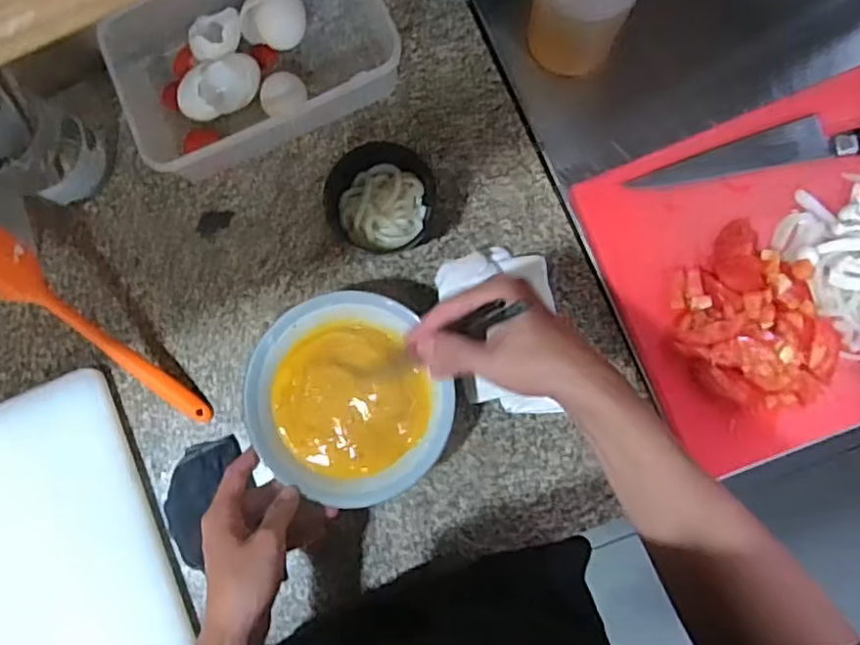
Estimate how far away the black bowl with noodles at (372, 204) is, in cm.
60.9
